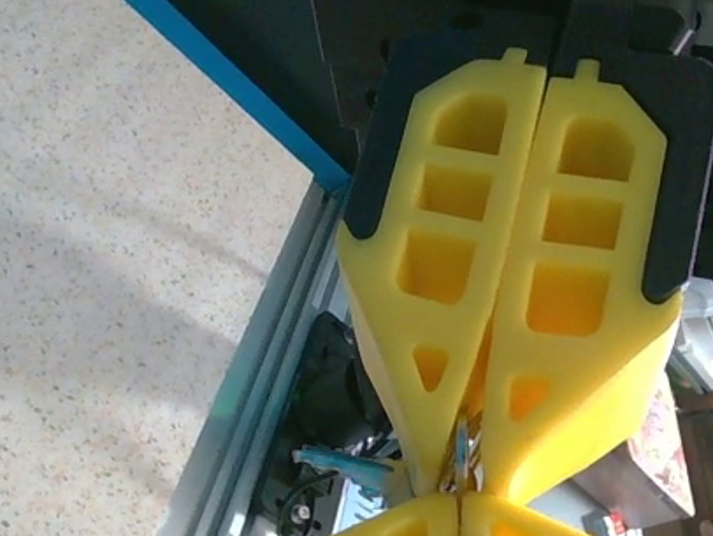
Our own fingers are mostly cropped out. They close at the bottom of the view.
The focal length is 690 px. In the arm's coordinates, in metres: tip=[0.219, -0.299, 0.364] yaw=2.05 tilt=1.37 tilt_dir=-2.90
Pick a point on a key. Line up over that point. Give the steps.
Key: pixel (460, 454)
Where the gripper would land: (458, 531)
Offset right in the image ~ -0.007 m
Offset up in the image ~ 0.007 m
Image right, in the arm's axes = (cos(yaw), sin(yaw)) = (cos(2.05), sin(2.05)) = (-0.461, 0.887)
Image up, in the arm's axes = (-sin(yaw), cos(yaw)) = (-0.887, -0.461)
Move = offset right * image right + offset up * image up = -0.007 * (-0.461, 0.887) + 0.007 * (-0.887, -0.461) = (-0.003, -0.009) m
Target = tip + move = (0.219, -0.299) + (-0.003, -0.009) = (0.216, -0.308) m
Length of the move = sqrt((-0.003)**2 + (-0.009)**2) = 0.009 m
Lined up already (within 0.02 m)? 0.009 < 0.02, so yes
